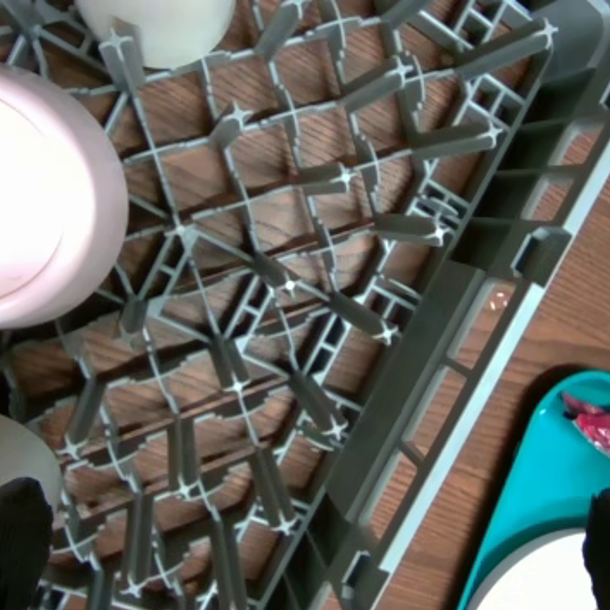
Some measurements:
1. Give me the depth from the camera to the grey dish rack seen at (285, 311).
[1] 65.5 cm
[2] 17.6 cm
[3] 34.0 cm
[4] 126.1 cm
[3]
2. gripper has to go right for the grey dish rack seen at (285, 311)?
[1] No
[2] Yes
[1]
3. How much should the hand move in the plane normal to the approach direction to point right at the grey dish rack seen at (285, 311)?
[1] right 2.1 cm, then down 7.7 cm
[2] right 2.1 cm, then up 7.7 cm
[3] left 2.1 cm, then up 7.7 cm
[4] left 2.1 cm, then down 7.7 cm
[4]
